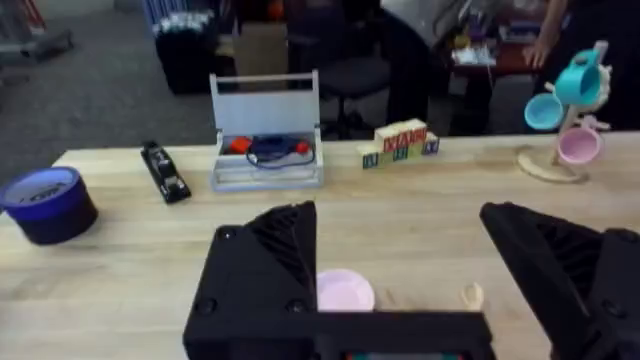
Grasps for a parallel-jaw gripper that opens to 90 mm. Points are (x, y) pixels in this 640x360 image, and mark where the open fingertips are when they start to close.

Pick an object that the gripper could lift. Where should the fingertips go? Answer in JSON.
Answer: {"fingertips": [[143, 173], [176, 162]]}

